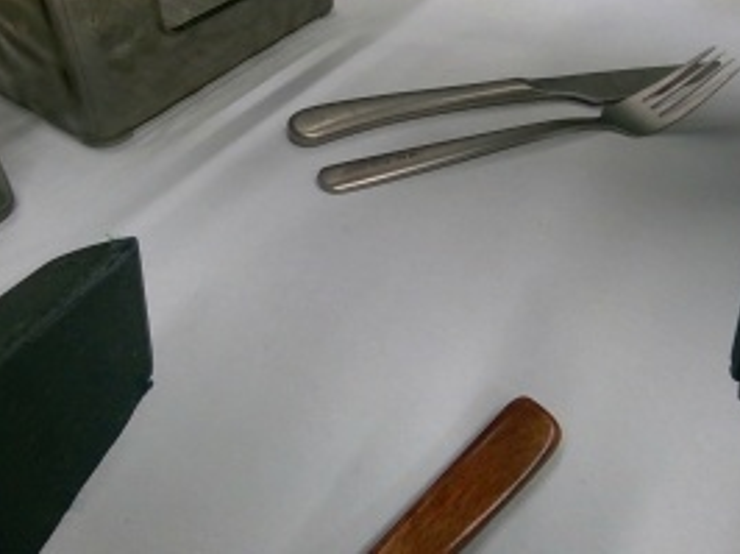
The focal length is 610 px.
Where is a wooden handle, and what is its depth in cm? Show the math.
Pixel: (479, 483)
Edges: (446, 469), (492, 513)
Apparent size = sqrt((492 - 446)^2 + (513 - 469)^2) = 64 px
Actual size ≈ 1.4 cm
Depth = focal length * actual size / apparent size = 610 * 1.4 / 64 = 13.3 cm
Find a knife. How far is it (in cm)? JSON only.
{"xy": [324, 123], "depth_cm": 23.4}
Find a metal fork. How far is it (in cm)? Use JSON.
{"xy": [638, 115], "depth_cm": 26.5}
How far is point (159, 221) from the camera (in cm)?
19.7
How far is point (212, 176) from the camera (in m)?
0.215
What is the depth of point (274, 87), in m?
0.257
